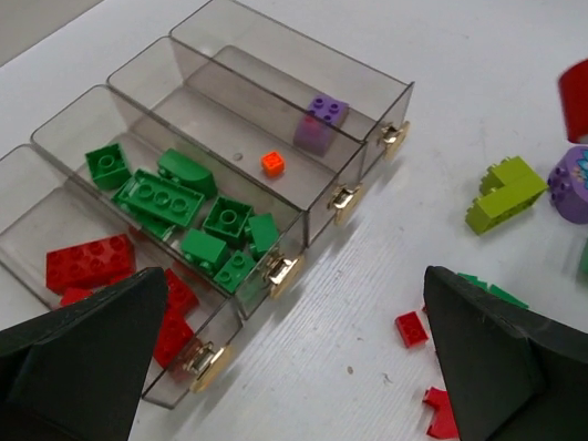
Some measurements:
Seen from the camera, which direction should I sweep my arm to get from the green brick @ (110, 172) over to the purple brick @ (313, 136): left or right? -> right
Would a block dropped immediately to the image-left of the green brick @ (110, 172) crowd the space between the green brick @ (110, 172) and the purple brick @ (313, 136)? -> no
